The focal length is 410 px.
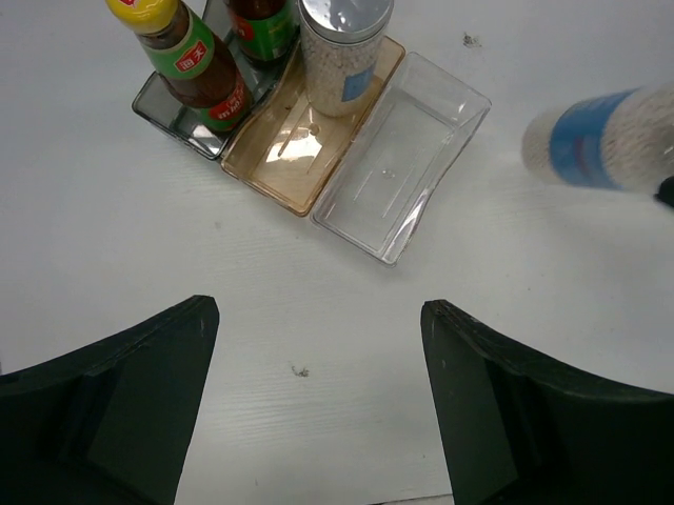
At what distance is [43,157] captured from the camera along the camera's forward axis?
1.253 ft

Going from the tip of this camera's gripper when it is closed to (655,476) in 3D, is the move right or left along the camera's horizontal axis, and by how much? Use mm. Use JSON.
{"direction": "right", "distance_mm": 42}

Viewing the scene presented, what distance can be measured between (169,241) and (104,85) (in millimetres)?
157

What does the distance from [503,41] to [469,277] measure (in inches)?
9.02

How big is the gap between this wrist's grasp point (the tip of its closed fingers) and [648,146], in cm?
17.8

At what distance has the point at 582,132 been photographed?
23.8 cm

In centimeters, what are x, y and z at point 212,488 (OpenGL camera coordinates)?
(-11.7, -22.2, -39.4)

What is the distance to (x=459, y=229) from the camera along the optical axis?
395 millimetres

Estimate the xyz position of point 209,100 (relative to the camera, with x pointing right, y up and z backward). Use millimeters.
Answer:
(-89, 114, -293)

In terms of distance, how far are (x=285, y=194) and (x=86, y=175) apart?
7.42 inches

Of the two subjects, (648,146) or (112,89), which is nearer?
(648,146)

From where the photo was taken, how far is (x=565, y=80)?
1.291ft

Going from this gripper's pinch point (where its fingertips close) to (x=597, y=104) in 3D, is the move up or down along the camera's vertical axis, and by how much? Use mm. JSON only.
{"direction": "up", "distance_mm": 107}

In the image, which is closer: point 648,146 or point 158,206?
point 648,146

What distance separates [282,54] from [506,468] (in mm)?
369

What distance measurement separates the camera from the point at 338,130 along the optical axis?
389 millimetres

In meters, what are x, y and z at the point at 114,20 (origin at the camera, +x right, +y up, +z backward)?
(-0.204, 0.223, -0.380)

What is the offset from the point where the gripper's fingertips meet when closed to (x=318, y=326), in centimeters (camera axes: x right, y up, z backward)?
(-0.8, -4.8, -24.4)

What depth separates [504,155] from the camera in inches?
15.51

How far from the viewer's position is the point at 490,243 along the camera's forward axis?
396 millimetres

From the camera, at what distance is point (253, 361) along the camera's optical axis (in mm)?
393

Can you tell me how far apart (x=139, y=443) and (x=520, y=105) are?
0.421 meters

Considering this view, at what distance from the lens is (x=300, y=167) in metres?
0.388

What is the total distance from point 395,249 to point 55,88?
0.353 m
